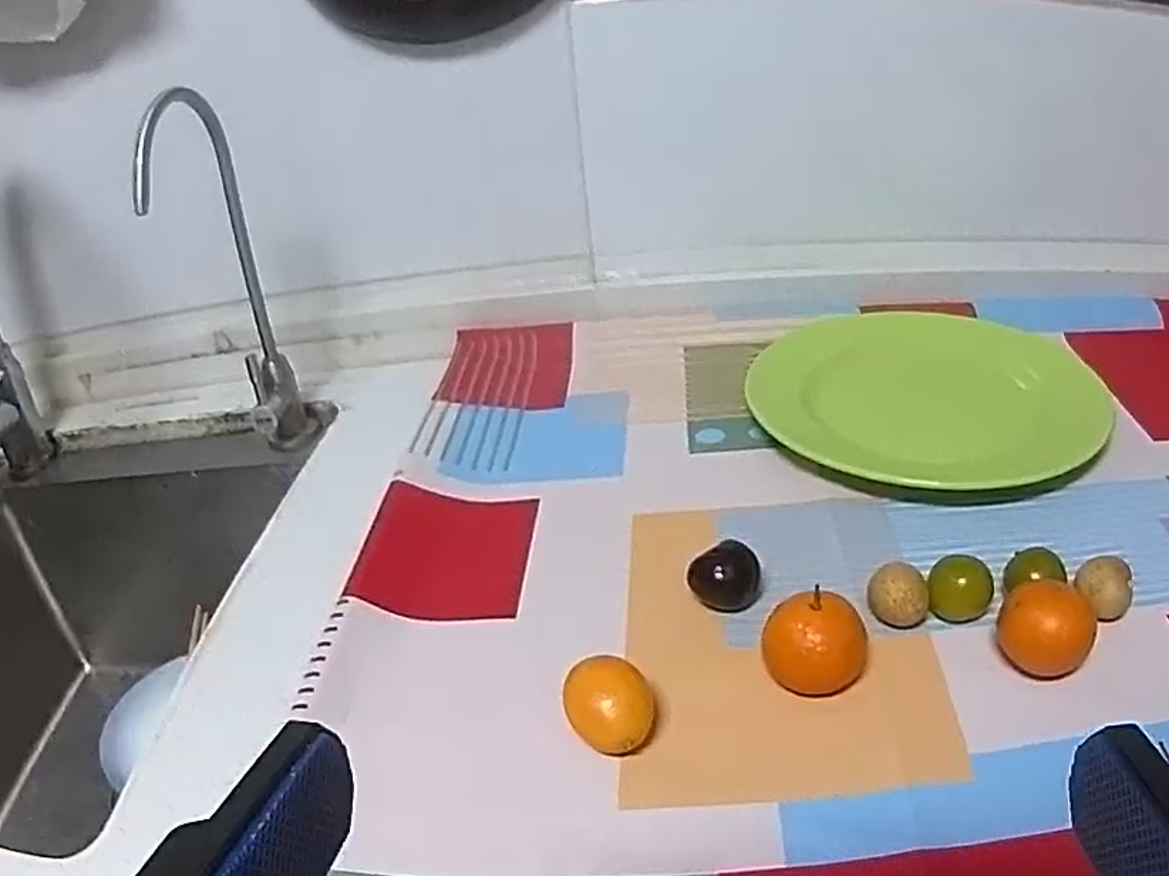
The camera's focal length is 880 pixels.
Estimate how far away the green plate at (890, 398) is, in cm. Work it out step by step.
Physical span ≈ 21.8 cm
Opposite edges: (744, 385), (1114, 418)
Span in the image = √((1114 − 744)² + (418 − 385)²) = 371 px
Depth = focal length × physical span ÷ span in the image = 880 × 21.8 ÷ 371 = 51.7 cm
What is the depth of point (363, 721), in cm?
32.3
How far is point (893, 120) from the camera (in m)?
0.56
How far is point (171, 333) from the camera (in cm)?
61.1
